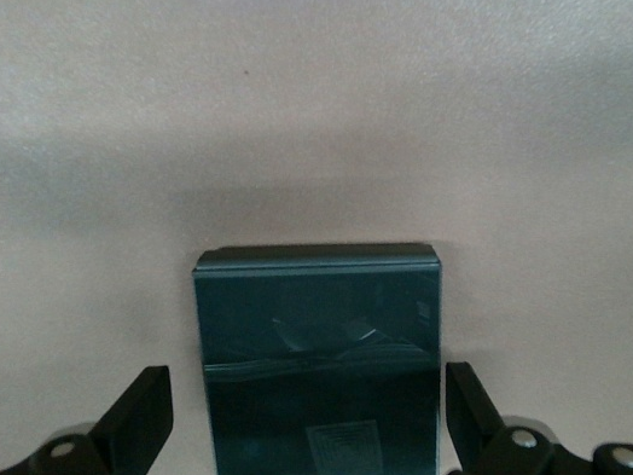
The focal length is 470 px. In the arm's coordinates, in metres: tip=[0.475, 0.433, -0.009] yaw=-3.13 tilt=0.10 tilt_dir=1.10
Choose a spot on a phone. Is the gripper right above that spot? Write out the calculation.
Phone: pixel (318, 364)
Where the gripper would land: (308, 372)
Gap right in the picture ≈ 0.005 m
Gap up in the picture ≈ 0.016 m
Picture right, in the arm's axes = (cos(yaw), sin(yaw)) = (cos(-3.13), sin(-3.13)) = (-1.000, -0.012)
Picture up, in the arm's axes = (-sin(yaw), cos(yaw)) = (0.012, -1.000)
Move = gap right × picture right + gap up × picture up = 0.005 × (-1.000, -0.012) + 0.016 × (0.012, -1.000) = (-0.005, -0.016) m
Goal = tip + move = (0.475, 0.433) + (-0.005, -0.016) = (0.470, 0.417) m
Length of the move = √((-0.005)² + (-0.016)²) = 0.017 m
Lined up (within 0.02 m)? 0.017 < 0.02, so yes
